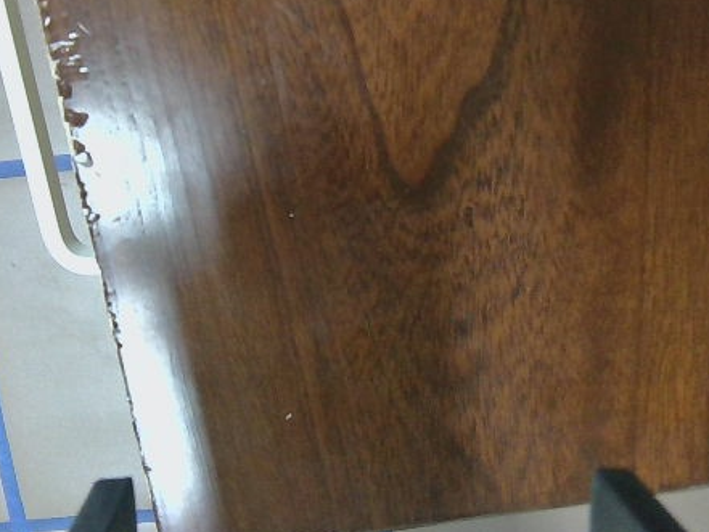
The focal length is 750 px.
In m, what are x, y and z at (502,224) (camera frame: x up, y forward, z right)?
(0.013, 0.226, 0.044)

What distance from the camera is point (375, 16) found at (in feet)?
0.67

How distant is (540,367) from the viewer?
0.24 meters

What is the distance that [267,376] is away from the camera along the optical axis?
238 mm

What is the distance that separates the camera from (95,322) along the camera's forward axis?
457mm

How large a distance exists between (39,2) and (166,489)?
15.6 centimetres

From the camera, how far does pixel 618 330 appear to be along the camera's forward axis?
240 millimetres

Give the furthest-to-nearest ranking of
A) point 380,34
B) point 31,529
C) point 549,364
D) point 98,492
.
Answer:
point 31,529
point 549,364
point 380,34
point 98,492

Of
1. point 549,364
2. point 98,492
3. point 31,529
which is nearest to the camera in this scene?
point 98,492

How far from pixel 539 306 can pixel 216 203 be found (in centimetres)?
10.3

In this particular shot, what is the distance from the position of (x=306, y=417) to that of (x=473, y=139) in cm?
10.2

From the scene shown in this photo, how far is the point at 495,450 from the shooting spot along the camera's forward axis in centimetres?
25.1

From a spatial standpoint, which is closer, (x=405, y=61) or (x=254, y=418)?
(x=405, y=61)

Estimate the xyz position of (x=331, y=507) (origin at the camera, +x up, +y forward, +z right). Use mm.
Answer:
(-80, 254, -8)

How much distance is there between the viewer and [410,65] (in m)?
0.21

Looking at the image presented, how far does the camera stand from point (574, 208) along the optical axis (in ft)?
0.74

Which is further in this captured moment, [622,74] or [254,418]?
[254,418]

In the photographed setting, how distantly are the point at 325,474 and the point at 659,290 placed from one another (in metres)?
0.12

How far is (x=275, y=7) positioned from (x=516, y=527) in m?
0.42

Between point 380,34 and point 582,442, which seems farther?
point 582,442

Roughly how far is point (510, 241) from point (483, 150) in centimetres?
2.9

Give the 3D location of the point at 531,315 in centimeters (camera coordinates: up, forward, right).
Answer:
(-1.5, 23.7, 5.4)

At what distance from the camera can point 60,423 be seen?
0.48m
